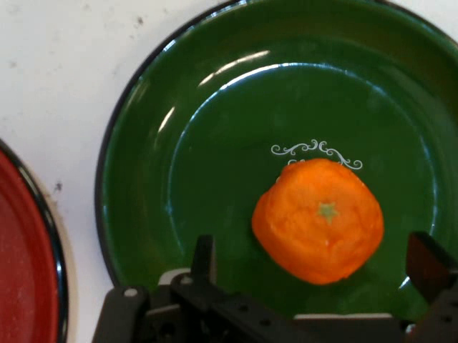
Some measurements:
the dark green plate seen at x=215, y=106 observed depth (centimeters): 26
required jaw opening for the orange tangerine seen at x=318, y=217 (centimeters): 6
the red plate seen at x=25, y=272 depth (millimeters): 241
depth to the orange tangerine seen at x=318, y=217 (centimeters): 20
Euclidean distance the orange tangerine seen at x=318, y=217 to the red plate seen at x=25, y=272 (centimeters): 16
